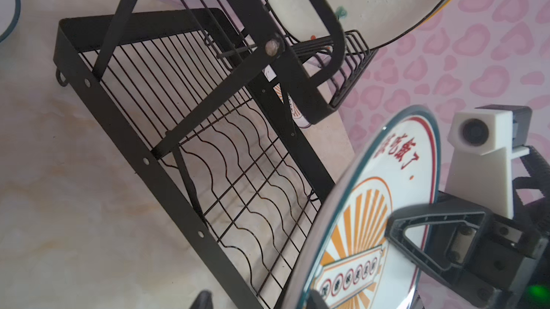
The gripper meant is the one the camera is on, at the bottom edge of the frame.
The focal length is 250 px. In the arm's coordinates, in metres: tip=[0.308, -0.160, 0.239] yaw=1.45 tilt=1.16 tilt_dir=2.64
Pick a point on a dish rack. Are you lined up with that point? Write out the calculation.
Dish rack: at (166, 77)
Where the gripper would land, going straight down: (255, 306)
Gap right in the image ~ -0.001 m
Gap up in the image ~ 0.299 m
Image right, in the arm's axes = (cos(yaw), sin(yaw)) = (cos(1.45), sin(1.45)) = (0.121, 0.993)
Image up, in the arm's axes = (-sin(yaw), cos(yaw)) = (-0.993, 0.121)
Move = gap right * image right + gap up * image up = -0.001 * (0.121, 0.993) + 0.299 * (-0.993, 0.121) = (-0.297, 0.035) m
Target = tip + move = (0.308, -0.160) + (-0.297, 0.035) = (0.011, -0.125) m
Length of the move = sqrt((-0.297)**2 + 0.035**2) = 0.299 m
Lined up (within 0.02 m)? 0.299 >= 0.02, so no
